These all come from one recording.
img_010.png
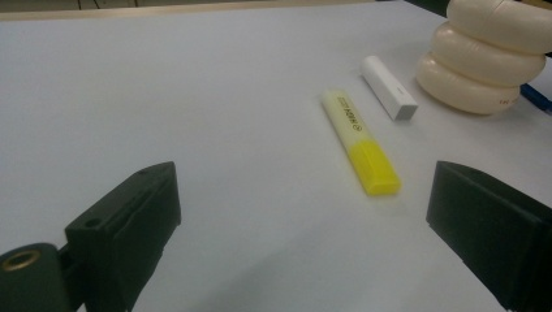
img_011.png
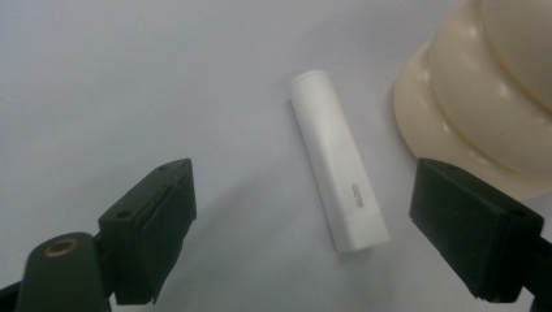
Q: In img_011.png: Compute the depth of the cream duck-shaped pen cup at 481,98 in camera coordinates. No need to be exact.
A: Approximately 0.11 m.
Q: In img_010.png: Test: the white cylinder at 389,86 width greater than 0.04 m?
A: Nope
